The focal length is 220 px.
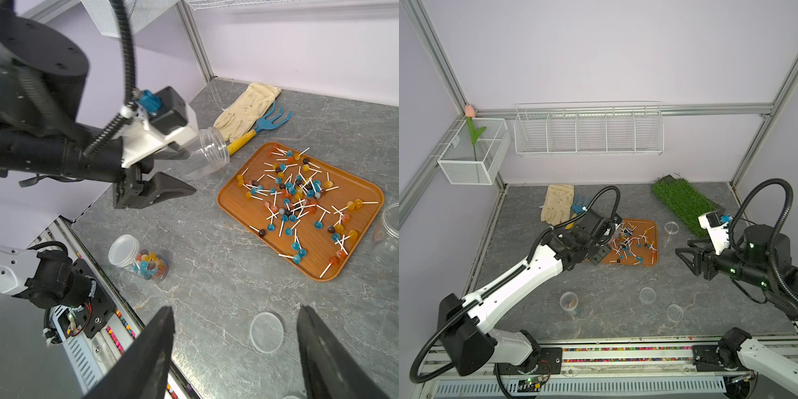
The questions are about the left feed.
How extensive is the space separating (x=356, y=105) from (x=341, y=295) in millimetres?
459

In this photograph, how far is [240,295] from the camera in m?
0.416

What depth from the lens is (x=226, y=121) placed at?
0.689 metres

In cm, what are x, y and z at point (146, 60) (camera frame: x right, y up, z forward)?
(-16.7, 42.6, 76.3)

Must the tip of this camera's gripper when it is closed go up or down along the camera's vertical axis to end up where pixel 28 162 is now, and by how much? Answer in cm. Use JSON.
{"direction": "up", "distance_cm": 7.7}

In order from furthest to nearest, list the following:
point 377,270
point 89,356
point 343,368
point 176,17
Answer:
1. point 176,17
2. point 89,356
3. point 377,270
4. point 343,368

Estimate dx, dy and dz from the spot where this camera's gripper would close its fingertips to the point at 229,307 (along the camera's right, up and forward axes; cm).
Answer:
(4.3, -13.8, 32.0)

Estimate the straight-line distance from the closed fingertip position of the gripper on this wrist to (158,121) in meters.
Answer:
0.163

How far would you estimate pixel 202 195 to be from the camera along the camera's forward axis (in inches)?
23.03

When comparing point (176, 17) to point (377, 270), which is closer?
point (377, 270)

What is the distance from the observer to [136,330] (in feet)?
1.555

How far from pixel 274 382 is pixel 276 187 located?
337 mm

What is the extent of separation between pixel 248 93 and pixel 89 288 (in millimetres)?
678

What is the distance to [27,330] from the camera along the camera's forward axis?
586mm

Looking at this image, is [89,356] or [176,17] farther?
[176,17]

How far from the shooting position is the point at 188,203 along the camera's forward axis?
23.26 inches

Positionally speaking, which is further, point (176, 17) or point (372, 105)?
point (176, 17)

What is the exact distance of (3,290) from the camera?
0.423 m

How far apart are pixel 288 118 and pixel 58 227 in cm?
74.9

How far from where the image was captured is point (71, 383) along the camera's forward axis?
1.553 ft

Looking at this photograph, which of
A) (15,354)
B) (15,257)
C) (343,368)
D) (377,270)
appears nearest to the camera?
(343,368)

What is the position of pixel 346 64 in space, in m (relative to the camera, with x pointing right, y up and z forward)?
(0.373, 0.320, 0.509)

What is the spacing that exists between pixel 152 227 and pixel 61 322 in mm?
264

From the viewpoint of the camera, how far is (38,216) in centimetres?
74.5

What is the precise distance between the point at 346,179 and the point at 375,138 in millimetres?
131

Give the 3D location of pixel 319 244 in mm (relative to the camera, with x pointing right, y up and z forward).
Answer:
(228, -79, 395)

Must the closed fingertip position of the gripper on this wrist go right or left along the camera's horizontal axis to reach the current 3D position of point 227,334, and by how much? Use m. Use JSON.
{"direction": "right", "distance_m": 0.036}
